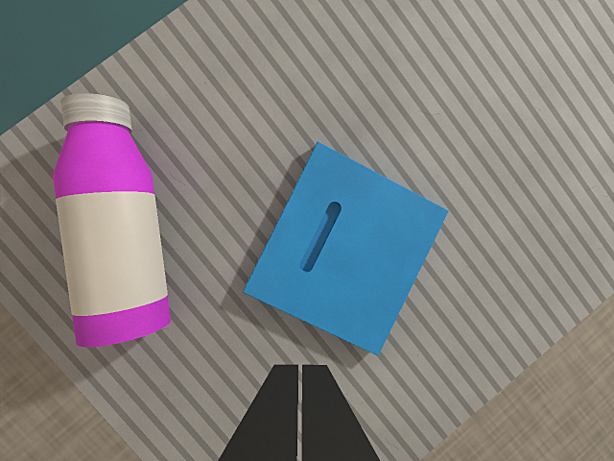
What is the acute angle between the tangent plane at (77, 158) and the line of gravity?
69 deg
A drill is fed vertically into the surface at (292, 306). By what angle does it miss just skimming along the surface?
90 deg
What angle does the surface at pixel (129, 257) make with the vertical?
49 deg
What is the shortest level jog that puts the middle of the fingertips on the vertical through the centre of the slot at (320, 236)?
4cm
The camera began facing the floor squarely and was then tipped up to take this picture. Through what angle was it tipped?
5 deg
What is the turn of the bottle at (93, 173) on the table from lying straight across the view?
84 deg
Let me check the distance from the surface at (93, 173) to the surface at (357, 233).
14cm
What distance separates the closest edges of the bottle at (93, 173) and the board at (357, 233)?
4cm
